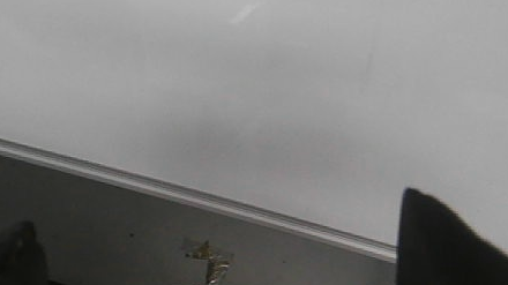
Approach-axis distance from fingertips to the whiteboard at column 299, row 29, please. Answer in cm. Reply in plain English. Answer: Depth-wise, along the approach, the whiteboard at column 299, row 29 lies in front of the fingers by 19.0 cm.
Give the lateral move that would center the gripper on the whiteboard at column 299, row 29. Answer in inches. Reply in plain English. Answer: The side-to-side move that centers the gripper on the whiteboard at column 299, row 29 is 1.6 in right.
